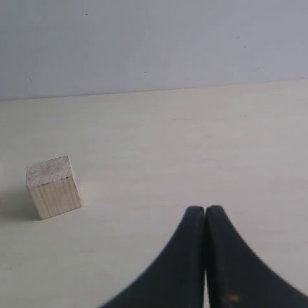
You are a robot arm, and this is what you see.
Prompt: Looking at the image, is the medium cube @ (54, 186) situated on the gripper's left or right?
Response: Left!

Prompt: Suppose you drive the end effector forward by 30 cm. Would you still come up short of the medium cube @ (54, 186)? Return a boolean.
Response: false

